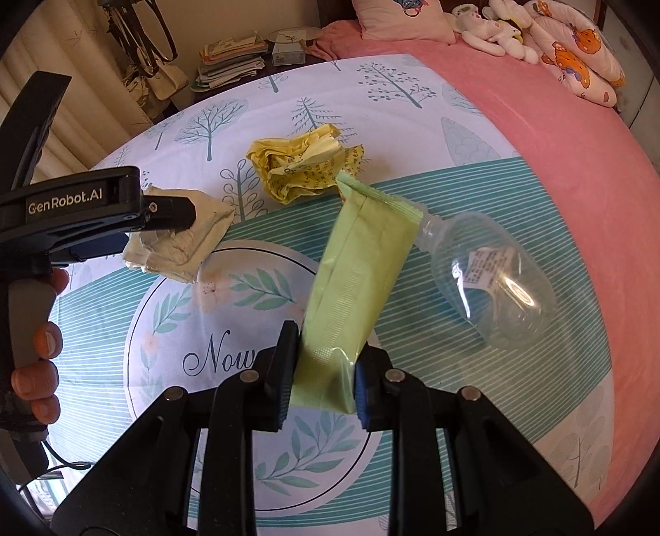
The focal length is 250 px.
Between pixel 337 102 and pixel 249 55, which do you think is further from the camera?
pixel 249 55

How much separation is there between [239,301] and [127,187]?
0.338 ft

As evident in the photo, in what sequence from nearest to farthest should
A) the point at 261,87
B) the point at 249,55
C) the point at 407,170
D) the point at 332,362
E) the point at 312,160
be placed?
the point at 332,362, the point at 312,160, the point at 407,170, the point at 261,87, the point at 249,55

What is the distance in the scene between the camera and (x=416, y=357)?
13.3 centimetres

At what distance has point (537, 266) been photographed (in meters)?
0.11

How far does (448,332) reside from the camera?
136 mm

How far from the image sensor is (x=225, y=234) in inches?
7.09

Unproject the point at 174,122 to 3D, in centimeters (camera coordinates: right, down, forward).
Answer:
(-20.8, -19.0, 26.7)

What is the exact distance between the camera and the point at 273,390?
0.07 m

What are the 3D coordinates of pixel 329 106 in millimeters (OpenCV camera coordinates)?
(5, -159, 229)

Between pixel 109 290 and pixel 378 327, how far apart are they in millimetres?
241

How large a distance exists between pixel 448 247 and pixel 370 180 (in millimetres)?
84

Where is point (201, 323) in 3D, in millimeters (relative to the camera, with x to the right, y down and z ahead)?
(-85, 44, 155)

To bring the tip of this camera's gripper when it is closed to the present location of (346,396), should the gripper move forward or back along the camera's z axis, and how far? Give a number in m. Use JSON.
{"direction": "back", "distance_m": 0.027}

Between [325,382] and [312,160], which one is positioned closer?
[325,382]

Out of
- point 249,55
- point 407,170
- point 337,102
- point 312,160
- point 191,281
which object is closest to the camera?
point 312,160

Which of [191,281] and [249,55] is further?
[249,55]

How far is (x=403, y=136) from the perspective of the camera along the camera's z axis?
0.20 metres

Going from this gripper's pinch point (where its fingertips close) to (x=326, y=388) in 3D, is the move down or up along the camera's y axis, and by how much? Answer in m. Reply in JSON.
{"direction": "down", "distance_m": 0.021}

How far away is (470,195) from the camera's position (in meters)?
0.17

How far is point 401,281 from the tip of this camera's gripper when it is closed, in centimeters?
5.6

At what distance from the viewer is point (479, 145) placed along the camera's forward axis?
19.1 centimetres

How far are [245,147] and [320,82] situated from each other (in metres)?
0.13

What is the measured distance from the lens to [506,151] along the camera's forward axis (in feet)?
0.61

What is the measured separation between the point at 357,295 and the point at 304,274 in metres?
0.07

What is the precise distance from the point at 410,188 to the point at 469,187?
52mm

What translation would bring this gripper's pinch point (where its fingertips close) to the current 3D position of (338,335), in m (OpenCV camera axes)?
(0.005, -0.006, -0.031)
